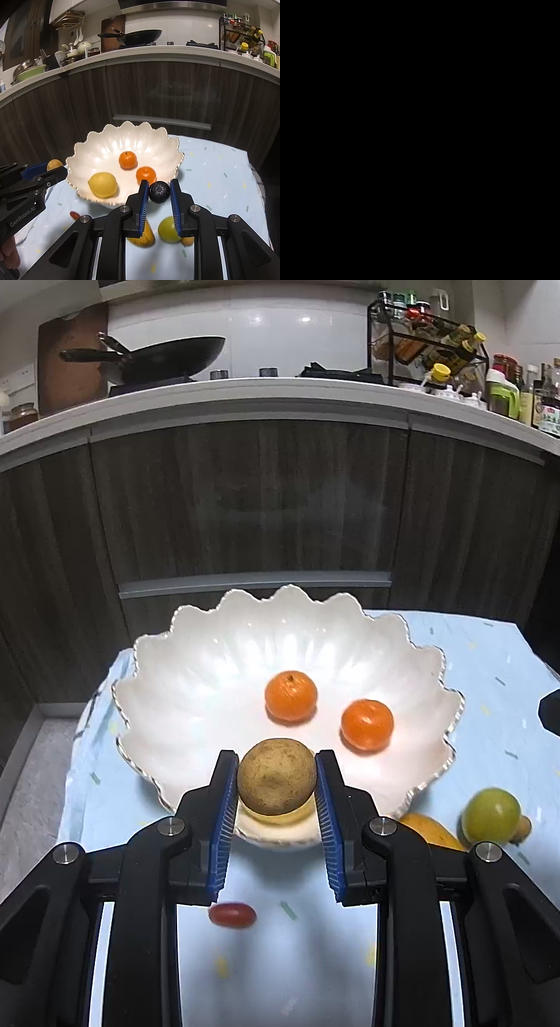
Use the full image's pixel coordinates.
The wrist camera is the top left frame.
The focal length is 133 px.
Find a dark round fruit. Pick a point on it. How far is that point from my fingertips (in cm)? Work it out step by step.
Where the fingertips would meet: pixel (160, 185), depth ≈ 12.9 cm
Dark round fruit: pixel (160, 192), depth ≈ 11.2 cm
Ahead = object depth - fingertip depth = 11.2 - 12.9 = -1.7 cm
Right of the fingertips ≈ 0.0 cm
Down from the fingertips ≈ 0.2 cm
Distance = √(ahead² + right² + down²) = √((-1.7)² + 0.0² + 0.2²) = 1.7 cm
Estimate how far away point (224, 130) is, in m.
0.652
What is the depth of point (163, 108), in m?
0.676
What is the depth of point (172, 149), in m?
0.334
